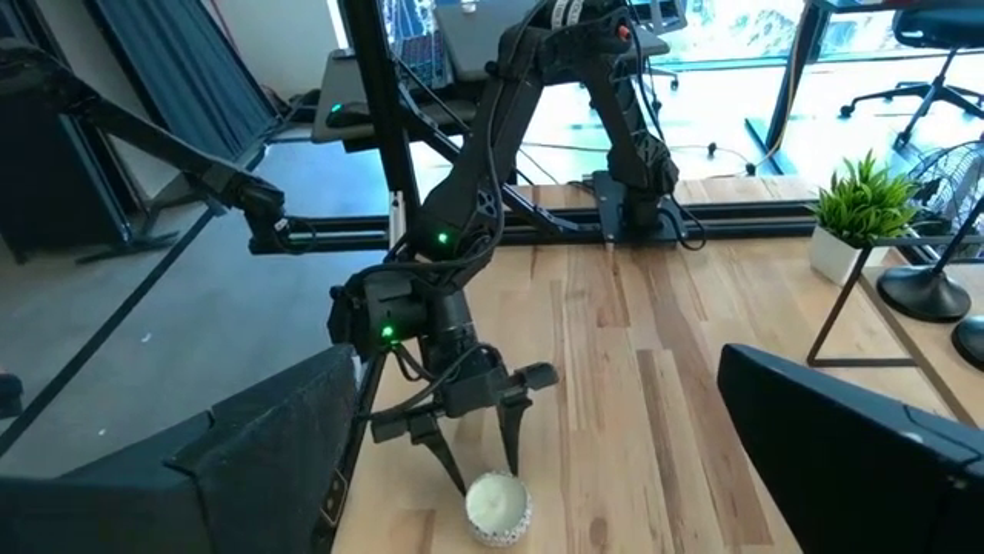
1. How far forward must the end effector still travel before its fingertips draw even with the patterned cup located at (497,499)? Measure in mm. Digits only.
267
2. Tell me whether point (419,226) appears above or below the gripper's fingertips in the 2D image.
above
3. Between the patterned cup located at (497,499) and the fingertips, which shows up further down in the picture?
the patterned cup located at (497,499)
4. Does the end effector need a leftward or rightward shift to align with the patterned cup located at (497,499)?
left
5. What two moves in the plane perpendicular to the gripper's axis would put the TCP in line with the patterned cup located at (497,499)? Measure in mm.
left by 15, down by 303
